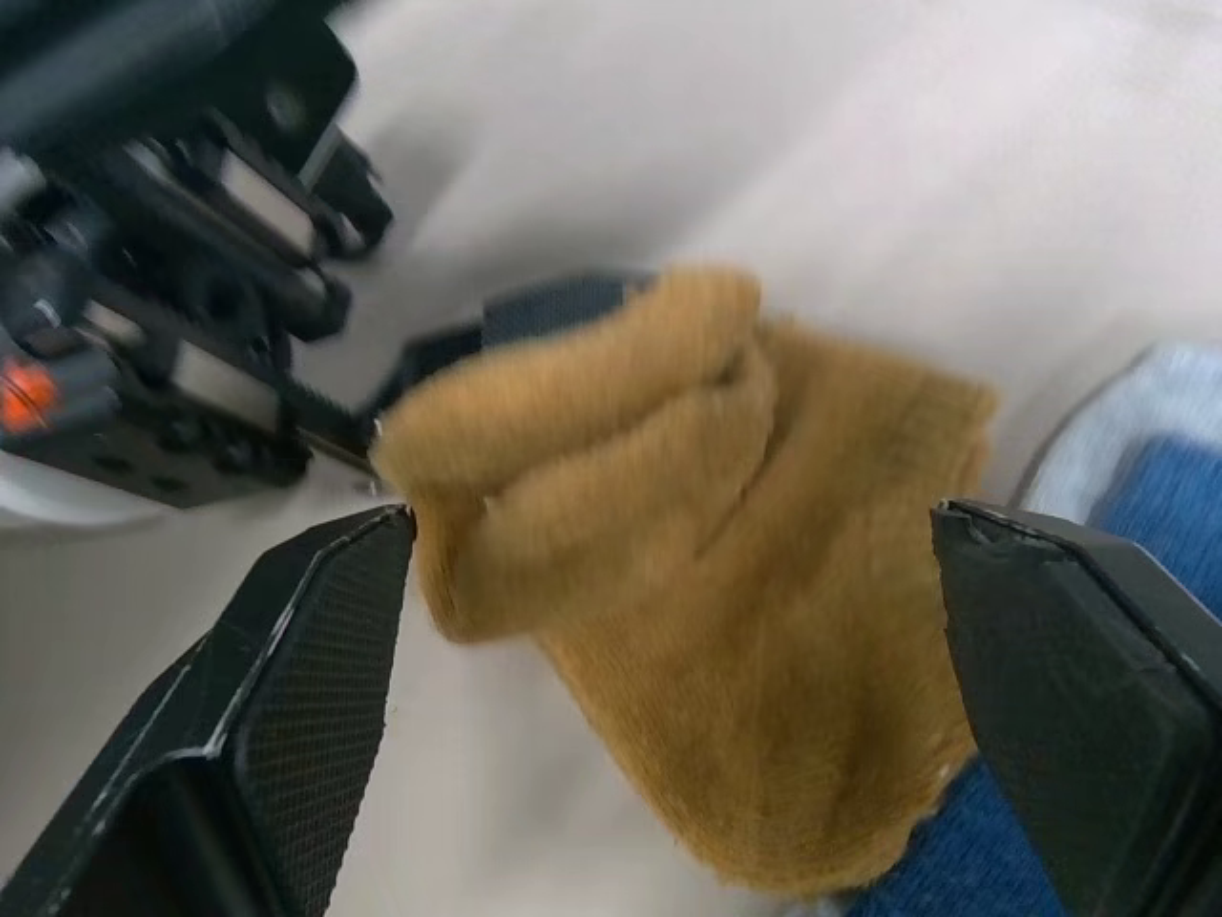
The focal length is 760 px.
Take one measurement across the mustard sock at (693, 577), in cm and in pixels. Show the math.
Physical size ≈ 8.9 cm
Edges: (580, 708), (890, 352)
Apparent size = √((890 - 580)² + (708 - 352)²) = 472 px
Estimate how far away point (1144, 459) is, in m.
0.140
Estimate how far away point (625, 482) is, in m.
0.120
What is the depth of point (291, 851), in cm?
6.3
